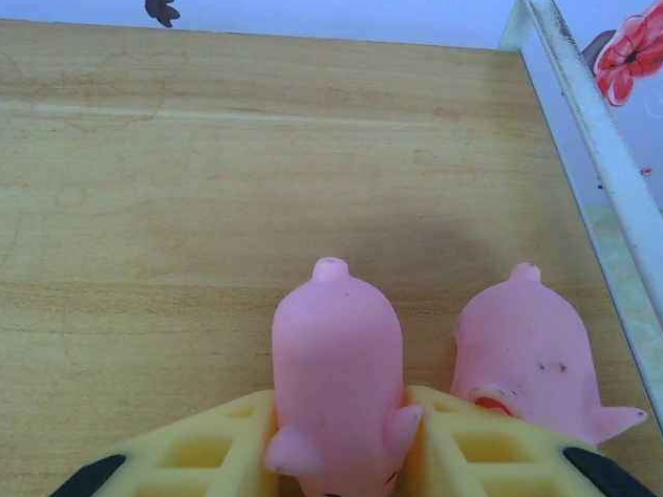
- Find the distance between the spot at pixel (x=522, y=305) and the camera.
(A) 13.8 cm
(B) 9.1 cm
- B
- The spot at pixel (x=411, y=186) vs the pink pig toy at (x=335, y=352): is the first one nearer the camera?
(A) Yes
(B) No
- B
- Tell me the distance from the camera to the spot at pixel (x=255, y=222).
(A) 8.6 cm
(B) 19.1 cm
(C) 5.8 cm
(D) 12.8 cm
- D
